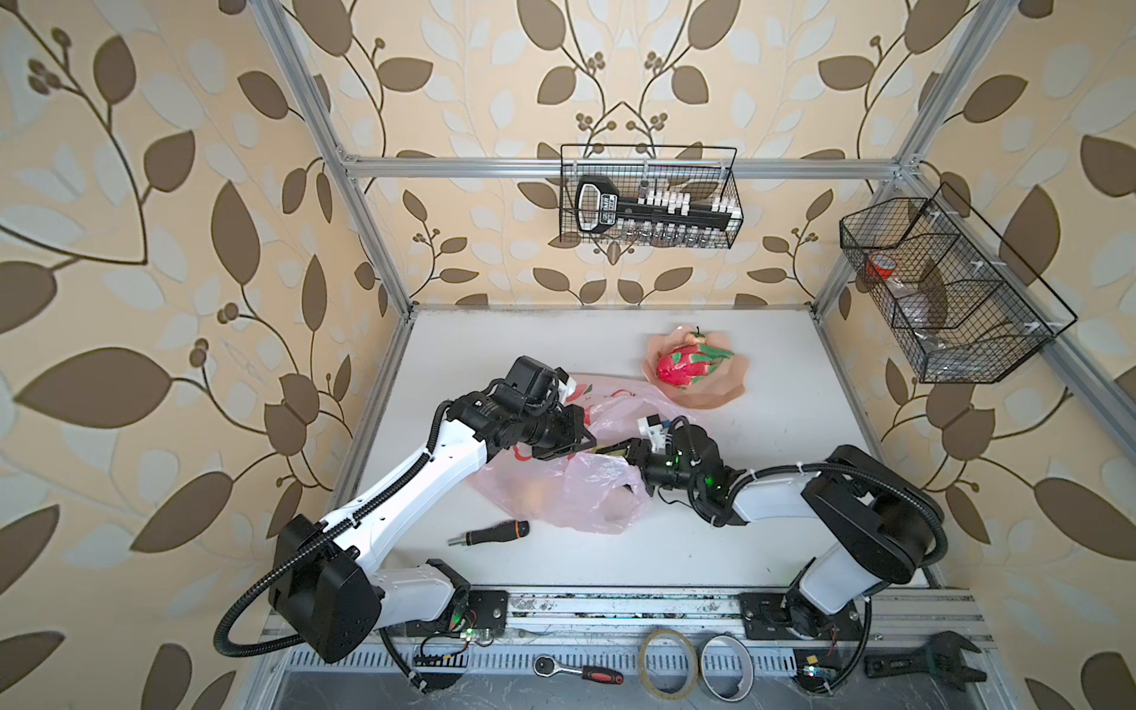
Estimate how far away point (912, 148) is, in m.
0.883
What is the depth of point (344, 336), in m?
0.989
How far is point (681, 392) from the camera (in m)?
1.023
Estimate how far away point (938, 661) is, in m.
0.704
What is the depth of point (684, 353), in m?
0.997
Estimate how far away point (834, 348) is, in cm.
119.5
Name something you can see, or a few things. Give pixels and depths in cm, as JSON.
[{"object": "clear tape roll", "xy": [691, 649], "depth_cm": 68.4}, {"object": "red-handled ratchet wrench", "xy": [544, 665], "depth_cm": 69.5}, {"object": "red-capped plastic bottle", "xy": [920, 288], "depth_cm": 84.0}, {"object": "black orange screwdriver", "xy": [516, 529], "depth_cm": 81.9}, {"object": "black adjustable wrench", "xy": [939, 657], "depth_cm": 70.7}, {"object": "grey tape roll", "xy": [746, 658], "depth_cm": 71.5}]
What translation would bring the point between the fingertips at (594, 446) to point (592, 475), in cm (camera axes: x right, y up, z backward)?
-0.5, -3.6, 5.4
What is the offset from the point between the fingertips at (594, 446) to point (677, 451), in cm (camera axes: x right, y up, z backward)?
13.1, 0.5, 6.4
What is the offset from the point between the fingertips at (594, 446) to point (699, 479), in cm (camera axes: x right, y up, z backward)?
16.5, -4.0, 6.2
